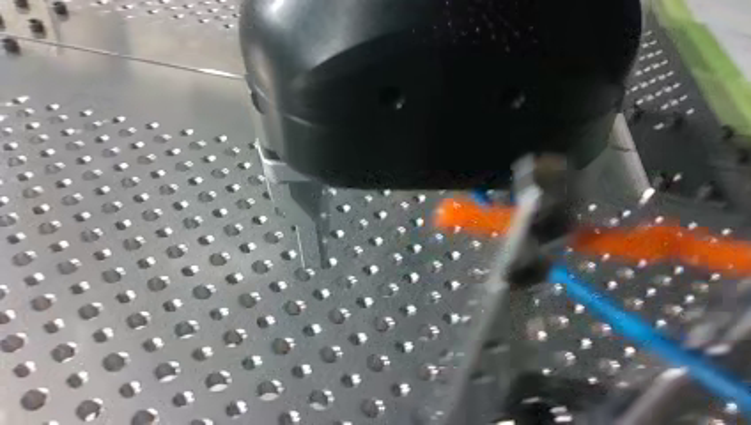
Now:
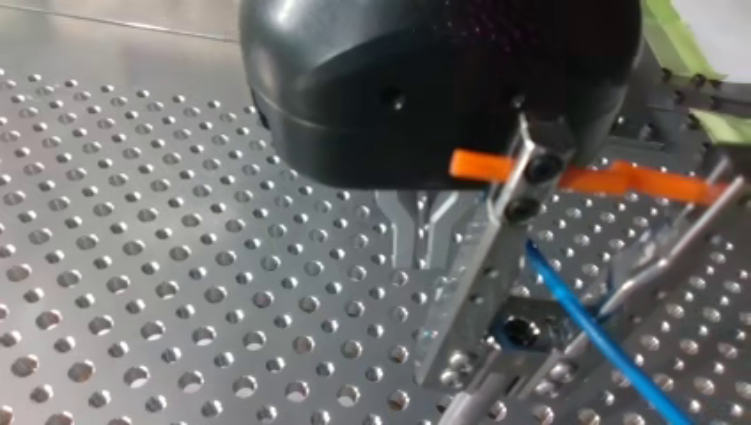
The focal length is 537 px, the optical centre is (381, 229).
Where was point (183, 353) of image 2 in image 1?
[190, 397]
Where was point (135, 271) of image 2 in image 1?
[154, 307]
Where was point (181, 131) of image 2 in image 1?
[218, 170]
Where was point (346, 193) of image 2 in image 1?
[377, 239]
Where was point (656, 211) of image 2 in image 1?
[715, 276]
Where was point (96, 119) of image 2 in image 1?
[138, 154]
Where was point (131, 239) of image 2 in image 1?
[155, 274]
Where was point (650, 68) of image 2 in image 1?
[709, 126]
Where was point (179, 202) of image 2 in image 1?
[208, 240]
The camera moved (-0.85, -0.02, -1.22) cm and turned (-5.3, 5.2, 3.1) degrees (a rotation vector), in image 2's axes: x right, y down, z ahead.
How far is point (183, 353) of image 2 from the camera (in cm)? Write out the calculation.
Match in image 1: (190, 397)
Lens distortion: small
With the camera's turn undone = (190, 397) rotated by (5.3, -5.2, -3.1) degrees = (147, 360)
Parallax in x = 147 − 183 = -36 px
Pixels from centre = 147 − 381 = -234 px
Depth = (focal length × move right − pixels from centre × move ahead) ÷ parallax = (537 × (-0.85) − (-234) × (-1.22)) ÷ (-36) = (-456.45 − 285.48) ÷ (-36) = -741.93 ÷ (-36) = 20.6 cm
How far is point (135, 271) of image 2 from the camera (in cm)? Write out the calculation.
Match in image 1: (154, 307)
Lens distortion: small
With the camera's turn undone = (154, 307) rotated by (5.3, -5.2, -3.1) degrees = (100, 273)
Parallax in x = 100 − 135 = -35 px
Pixels from centre = 100 − 381 = -281 px
Depth = (focal length × move right − pixels from centre × move ahead) ÷ parallax = (537 × (-0.85) − (-281) × (-1.22)) ÷ (-35) = (-456.45 − 342.82) ÷ (-35) = -799.27 ÷ (-35) = 22.8 cm
